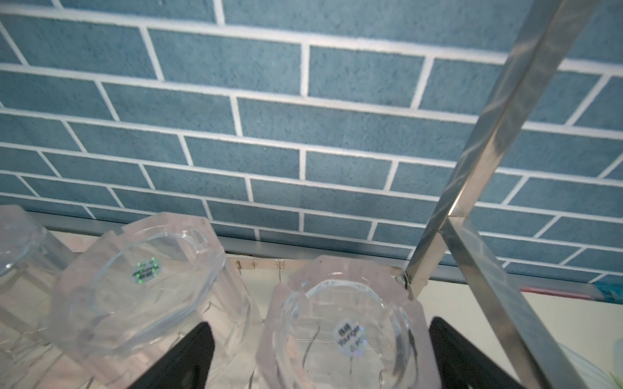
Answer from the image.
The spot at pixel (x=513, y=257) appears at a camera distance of 280 mm.
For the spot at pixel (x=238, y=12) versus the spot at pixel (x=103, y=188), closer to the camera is the spot at pixel (x=238, y=12).
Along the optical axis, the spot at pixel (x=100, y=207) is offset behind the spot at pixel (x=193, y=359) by 225 mm.
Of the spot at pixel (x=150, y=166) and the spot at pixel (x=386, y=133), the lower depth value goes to the spot at pixel (x=386, y=133).
